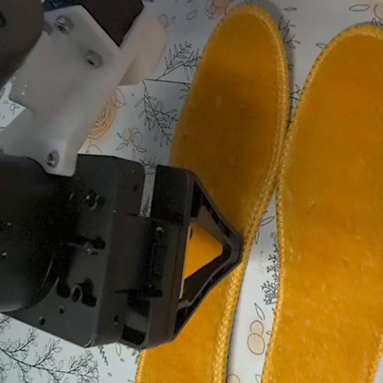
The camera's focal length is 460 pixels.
The range from the camera to the inner orange insole located at x=351, y=221 is 0.216 m.
Along the camera's viewing axis, the surface at x=55, y=92 is 0.195 m out.
Of the surface at x=289, y=66 and the surface at x=75, y=349, the one sitting further away is the surface at x=75, y=349.
From the viewpoint of this photo, the surface at x=313, y=276 is 0.225 m away.
The surface at x=219, y=31 appears at a camera distance of 0.284 m.
The depth of the surface at x=129, y=330 is 0.180 m.
